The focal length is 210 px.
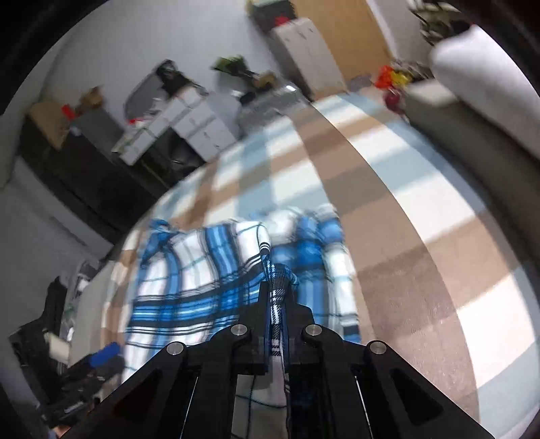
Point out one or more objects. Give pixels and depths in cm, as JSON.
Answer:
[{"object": "garment", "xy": [203, 270], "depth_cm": 17.8}]

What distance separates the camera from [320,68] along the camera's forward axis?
1.10 meters

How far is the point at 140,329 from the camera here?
16.6 cm

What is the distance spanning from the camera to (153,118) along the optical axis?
124.1 cm

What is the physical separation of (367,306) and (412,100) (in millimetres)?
258

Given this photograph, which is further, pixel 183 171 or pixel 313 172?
pixel 183 171

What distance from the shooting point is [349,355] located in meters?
0.07

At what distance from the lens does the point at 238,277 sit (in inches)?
6.23

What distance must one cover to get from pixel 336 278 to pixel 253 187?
203 millimetres

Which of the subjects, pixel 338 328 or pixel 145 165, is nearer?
pixel 338 328

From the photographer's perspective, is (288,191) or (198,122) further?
(198,122)

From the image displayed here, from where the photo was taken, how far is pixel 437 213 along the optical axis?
13.6 cm

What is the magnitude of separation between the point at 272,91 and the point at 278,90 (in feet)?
0.27

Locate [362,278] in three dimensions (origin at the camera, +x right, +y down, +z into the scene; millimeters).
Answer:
(66, 34, 146)

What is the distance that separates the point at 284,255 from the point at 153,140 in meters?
1.74

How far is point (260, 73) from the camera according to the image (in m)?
1.45

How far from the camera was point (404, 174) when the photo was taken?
177mm

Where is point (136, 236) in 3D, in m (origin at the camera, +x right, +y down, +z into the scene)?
(-0.391, 0.007, 0.495)
